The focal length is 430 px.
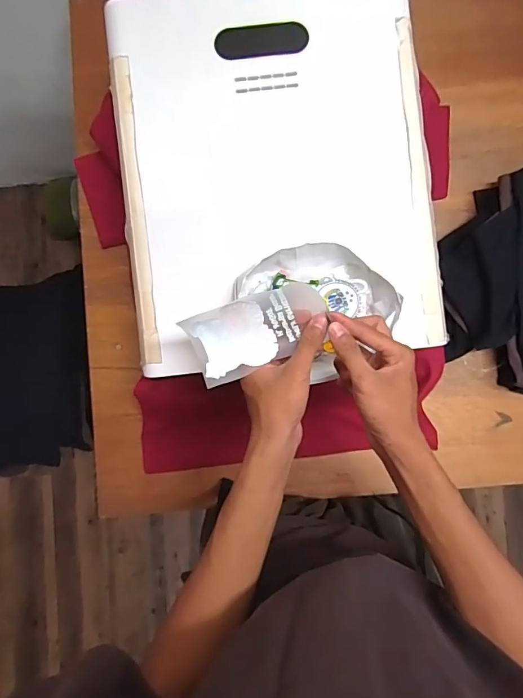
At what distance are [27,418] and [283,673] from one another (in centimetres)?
98.6

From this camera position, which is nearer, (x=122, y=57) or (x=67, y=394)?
(x=122, y=57)

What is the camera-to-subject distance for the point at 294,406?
40.2 centimetres

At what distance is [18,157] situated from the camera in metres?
1.574

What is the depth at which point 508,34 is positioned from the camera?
75.3cm

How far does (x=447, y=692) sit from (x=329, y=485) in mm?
442

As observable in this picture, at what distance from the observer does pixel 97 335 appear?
2.353ft

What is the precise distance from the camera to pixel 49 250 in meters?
1.557

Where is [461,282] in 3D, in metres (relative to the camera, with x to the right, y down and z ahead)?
(0.323, -0.107, 0.694)

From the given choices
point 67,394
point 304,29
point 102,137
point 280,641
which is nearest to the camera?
point 280,641

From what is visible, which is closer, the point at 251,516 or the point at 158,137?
the point at 251,516

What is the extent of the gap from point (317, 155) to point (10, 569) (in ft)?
5.286

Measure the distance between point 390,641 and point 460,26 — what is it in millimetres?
930

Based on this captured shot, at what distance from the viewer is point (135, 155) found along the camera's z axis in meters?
0.562

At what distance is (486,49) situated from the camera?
74.6cm

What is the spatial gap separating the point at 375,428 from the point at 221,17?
554mm

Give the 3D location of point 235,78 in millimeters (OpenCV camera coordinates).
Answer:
(-34, -356, 565)

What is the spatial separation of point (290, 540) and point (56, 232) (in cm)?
145.9

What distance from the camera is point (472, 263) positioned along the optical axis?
0.672m

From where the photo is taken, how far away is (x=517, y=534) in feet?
4.890

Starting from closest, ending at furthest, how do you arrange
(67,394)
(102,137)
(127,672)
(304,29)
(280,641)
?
(280,641)
(127,672)
(304,29)
(102,137)
(67,394)

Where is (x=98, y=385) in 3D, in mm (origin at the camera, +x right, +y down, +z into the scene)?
(-270, 60, 713)

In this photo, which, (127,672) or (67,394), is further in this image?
(67,394)
